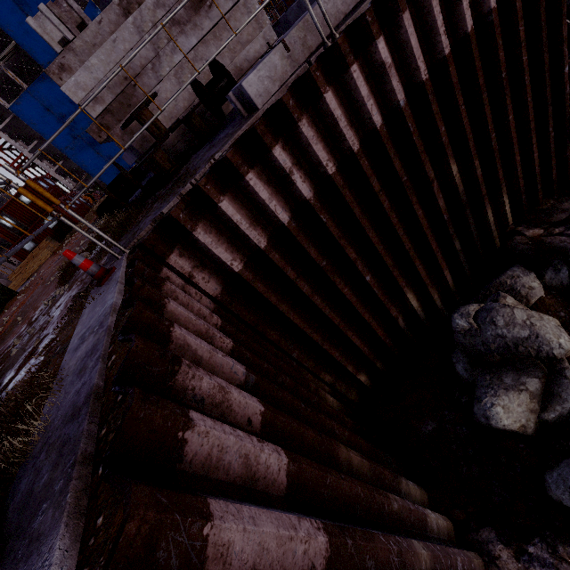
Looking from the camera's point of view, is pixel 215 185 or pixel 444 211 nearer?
pixel 215 185

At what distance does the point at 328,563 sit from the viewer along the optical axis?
1.57 metres

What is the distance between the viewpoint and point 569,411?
14.3 ft

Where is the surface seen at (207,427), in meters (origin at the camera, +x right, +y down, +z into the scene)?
(-0.43, 0.80, 1.60)

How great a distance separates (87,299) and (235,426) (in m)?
2.47

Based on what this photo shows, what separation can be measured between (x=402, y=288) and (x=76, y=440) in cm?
572

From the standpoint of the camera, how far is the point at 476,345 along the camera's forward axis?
16.9 ft

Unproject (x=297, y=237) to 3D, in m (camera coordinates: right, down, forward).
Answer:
(0.20, -0.74, 4.41)

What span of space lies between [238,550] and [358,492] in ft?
6.19

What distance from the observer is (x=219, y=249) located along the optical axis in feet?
13.0

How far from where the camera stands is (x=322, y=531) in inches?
64.9

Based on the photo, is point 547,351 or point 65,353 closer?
point 65,353

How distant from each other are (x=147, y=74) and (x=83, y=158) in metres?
55.8

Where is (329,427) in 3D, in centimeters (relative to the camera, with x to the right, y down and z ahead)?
(58, 187, 374)

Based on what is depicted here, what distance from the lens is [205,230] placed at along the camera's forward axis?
382 cm

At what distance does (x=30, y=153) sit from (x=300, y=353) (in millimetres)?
63324

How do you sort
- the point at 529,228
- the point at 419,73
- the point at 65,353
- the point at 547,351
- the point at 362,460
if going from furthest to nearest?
1. the point at 529,228
2. the point at 547,351
3. the point at 419,73
4. the point at 362,460
5. the point at 65,353

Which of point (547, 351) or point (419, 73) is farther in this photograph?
point (547, 351)

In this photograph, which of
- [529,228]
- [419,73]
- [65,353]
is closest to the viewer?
[65,353]

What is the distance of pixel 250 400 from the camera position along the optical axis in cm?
236

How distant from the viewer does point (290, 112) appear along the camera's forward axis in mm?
3666

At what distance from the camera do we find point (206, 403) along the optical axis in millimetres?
2006

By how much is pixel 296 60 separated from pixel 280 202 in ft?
6.52
